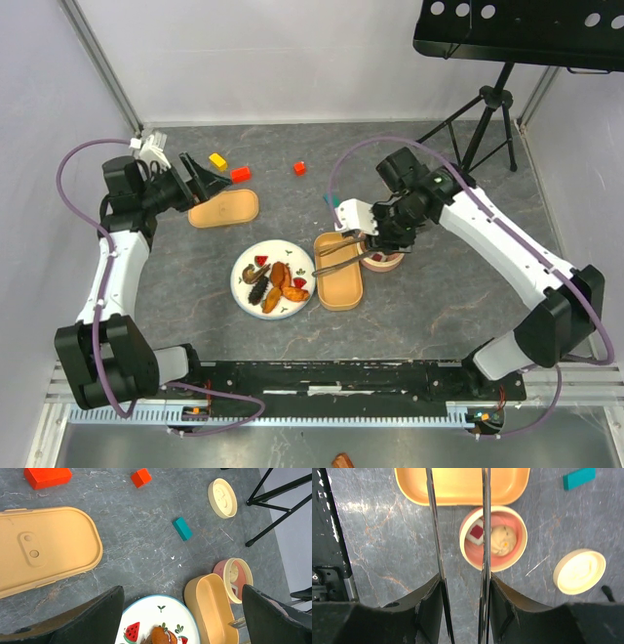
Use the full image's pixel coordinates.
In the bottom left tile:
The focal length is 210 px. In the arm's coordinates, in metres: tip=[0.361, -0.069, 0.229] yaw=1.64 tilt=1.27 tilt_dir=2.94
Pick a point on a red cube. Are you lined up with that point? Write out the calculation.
Red cube: pixel (141, 477)
Where the gripper would land if lowered straight down: (89, 607)
Error right in the picture ~ 0.057 m
Error up in the picture ~ 0.244 m
Picture right, in the arm's axes = (cos(yaw), sin(yaw)) = (cos(1.64), sin(1.64)) = (-0.069, 0.998)
Picture up, in the arm's axes = (-sin(yaw), cos(yaw)) = (-0.998, -0.069)
Move = error right * picture right + error up * picture up = 0.057 * (-0.069, 0.998) + 0.244 * (-0.998, -0.069) = (-0.247, 0.040) m
New position = tip + move = (0.361, -0.069) + (-0.247, 0.040) = (0.114, -0.029) m
Length of the move = sqrt((-0.247)**2 + 0.040**2) = 0.250 m
Lined up (within 0.02 m)? 0.250 >= 0.02, so no
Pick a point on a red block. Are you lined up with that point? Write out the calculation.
Red block: pixel (47, 473)
Where the gripper would land if lowered straight down: (89, 607)
Error right in the picture ~ -0.085 m
Error up in the picture ~ 0.175 m
Picture right, in the arm's axes = (cos(yaw), sin(yaw)) = (cos(1.64), sin(1.64)) = (-0.069, 0.998)
Picture up, in the arm's axes = (-sin(yaw), cos(yaw)) = (-0.998, -0.069)
Move = error right * picture right + error up * picture up = -0.085 * (-0.069, 0.998) + 0.175 * (-0.998, -0.069) = (-0.169, -0.097) m
New position = tip + move = (0.361, -0.069) + (-0.169, -0.097) = (0.192, -0.166) m
Length of the move = sqrt((-0.169)**2 + (-0.097)**2) = 0.195 m
Lined up (within 0.02 m)? 0.195 >= 0.02, so no
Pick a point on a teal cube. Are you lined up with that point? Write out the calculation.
Teal cube: pixel (183, 528)
Where the gripper would land if lowered straight down: (89, 607)
Error right in the picture ~ 0.178 m
Error up in the picture ~ 0.182 m
Picture right, in the arm's axes = (cos(yaw), sin(yaw)) = (cos(1.64), sin(1.64)) = (-0.069, 0.998)
Picture up, in the arm's axes = (-sin(yaw), cos(yaw)) = (-0.998, -0.069)
Move = error right * picture right + error up * picture up = 0.178 * (-0.069, 0.998) + 0.182 * (-0.998, -0.069) = (-0.194, 0.165) m
New position = tip + move = (0.361, -0.069) + (-0.194, 0.165) = (0.167, 0.096) m
Length of the move = sqrt((-0.194)**2 + 0.165**2) = 0.255 m
Lined up (within 0.02 m)? 0.255 >= 0.02, so no
